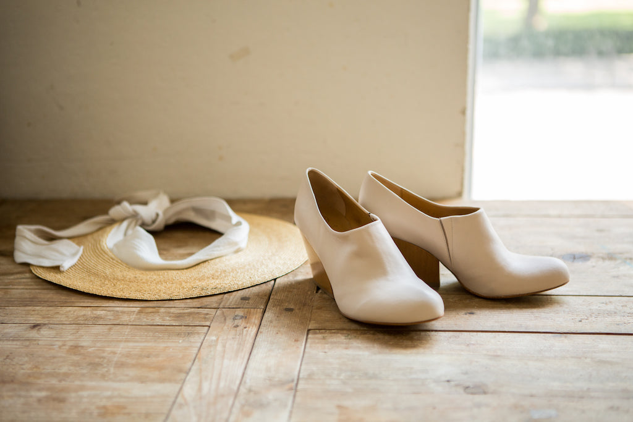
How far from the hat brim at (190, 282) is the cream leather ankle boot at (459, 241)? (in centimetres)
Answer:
29 cm
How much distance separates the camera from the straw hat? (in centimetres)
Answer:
86 cm
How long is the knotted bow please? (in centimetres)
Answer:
29 cm
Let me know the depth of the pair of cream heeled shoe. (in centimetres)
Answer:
82 cm
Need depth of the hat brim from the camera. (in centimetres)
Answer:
85 cm
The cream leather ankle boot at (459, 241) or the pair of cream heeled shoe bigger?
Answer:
The pair of cream heeled shoe
